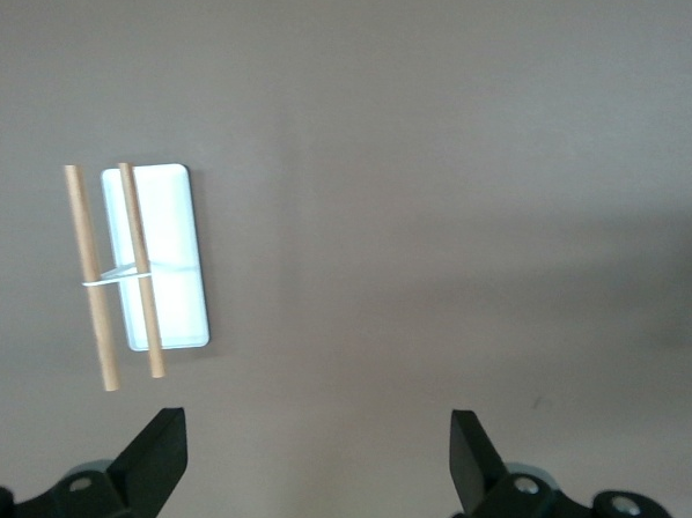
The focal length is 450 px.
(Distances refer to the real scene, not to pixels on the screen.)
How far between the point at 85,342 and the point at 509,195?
23.72 inches

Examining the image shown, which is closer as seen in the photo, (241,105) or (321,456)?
(241,105)

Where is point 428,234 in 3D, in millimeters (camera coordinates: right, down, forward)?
(109, -33, 590)

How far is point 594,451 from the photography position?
0.643 m

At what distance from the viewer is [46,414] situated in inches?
24.41

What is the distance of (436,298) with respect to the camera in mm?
604

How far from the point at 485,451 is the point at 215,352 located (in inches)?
21.28

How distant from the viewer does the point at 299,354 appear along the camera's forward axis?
2.009 feet

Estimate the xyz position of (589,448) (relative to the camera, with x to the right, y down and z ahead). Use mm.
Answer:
(355, 275, 642)

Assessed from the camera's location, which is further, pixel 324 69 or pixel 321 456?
pixel 321 456

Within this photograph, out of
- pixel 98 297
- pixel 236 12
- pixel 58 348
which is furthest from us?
pixel 58 348

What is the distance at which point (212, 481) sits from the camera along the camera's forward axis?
25.19 inches

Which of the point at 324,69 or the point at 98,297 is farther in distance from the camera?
the point at 324,69

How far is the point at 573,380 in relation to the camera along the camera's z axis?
2.052 ft

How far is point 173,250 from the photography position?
1.902ft

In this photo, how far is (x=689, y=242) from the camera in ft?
1.961

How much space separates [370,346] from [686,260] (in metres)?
0.443

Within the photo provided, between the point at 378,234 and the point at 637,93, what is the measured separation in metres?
0.372

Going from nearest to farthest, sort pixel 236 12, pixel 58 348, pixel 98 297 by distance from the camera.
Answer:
pixel 98 297, pixel 236 12, pixel 58 348

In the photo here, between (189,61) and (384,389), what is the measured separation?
19.52 inches

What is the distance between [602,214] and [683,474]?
1.358 ft

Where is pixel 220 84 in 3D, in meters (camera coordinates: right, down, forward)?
(-0.155, -0.216, 0.557)

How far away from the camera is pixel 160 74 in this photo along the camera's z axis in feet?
1.818
